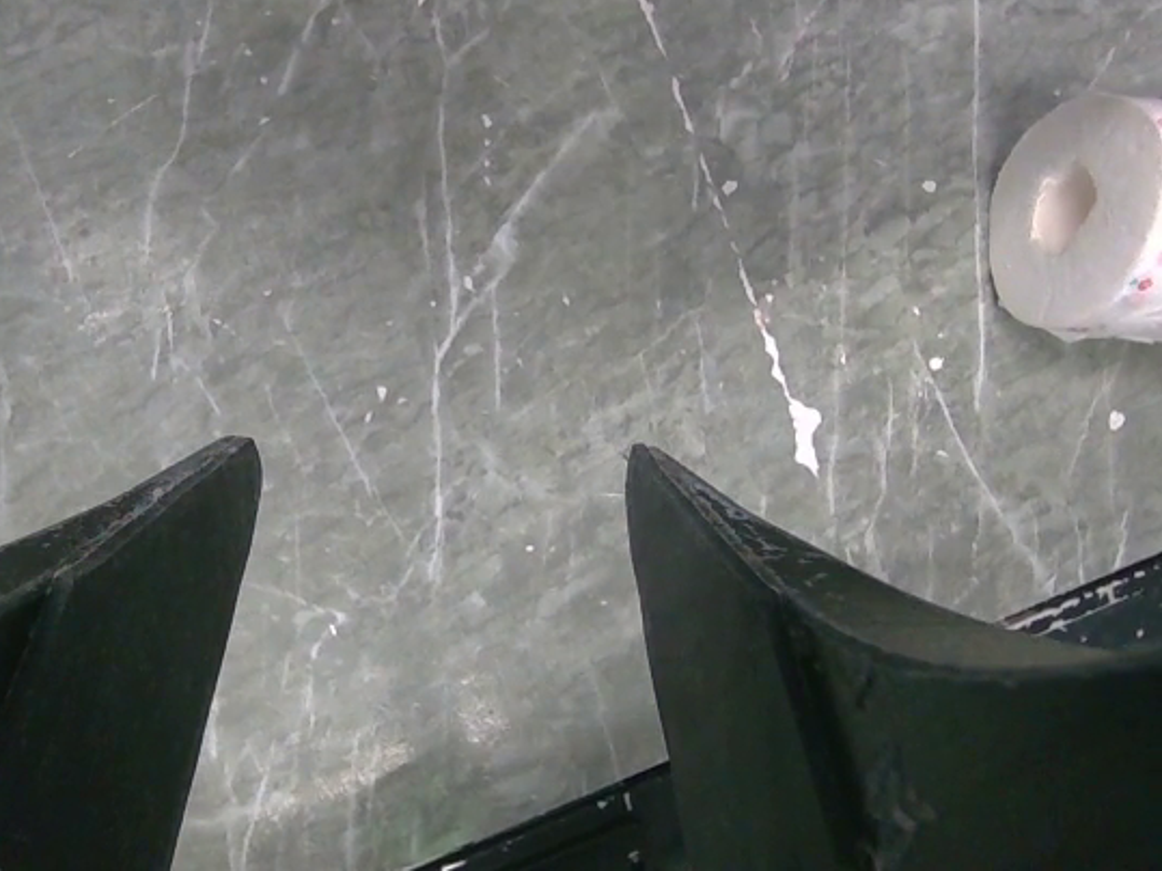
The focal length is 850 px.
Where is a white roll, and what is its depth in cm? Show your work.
Pixel: (1076, 212)
Opposite edges: (1077, 100), (1077, 339)
Span in the image = 339 - 100 = 239 px
Actual span: about 11.3 cm
Distance = focal length * actual span / span in the image = 850 * 11.3 / 239 = 40.2 cm
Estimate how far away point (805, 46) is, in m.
0.45
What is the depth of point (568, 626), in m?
0.40
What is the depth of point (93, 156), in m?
0.40
